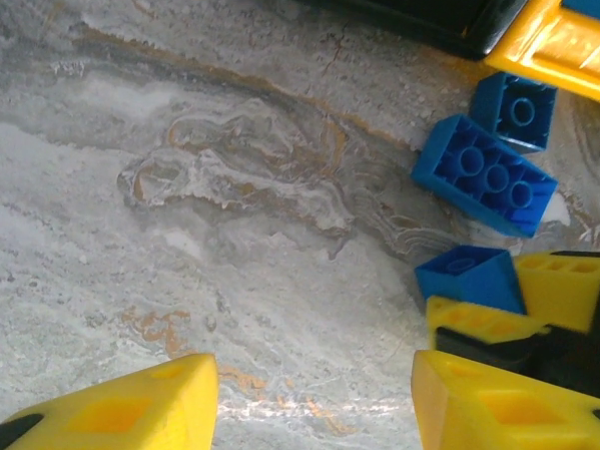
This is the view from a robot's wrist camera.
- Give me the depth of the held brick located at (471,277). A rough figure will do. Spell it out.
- one hundred seventy-two millimetres
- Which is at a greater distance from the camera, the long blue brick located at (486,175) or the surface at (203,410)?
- the long blue brick located at (486,175)
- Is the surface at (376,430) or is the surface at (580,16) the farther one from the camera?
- the surface at (376,430)
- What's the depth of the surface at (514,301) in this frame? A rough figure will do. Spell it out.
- one hundred seventy-nine millimetres
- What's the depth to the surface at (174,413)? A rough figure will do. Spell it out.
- sixty-eight millimetres
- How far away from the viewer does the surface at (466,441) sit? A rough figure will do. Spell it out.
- sixty-two millimetres
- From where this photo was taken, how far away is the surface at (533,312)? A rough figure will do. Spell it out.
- one hundred eighty millimetres
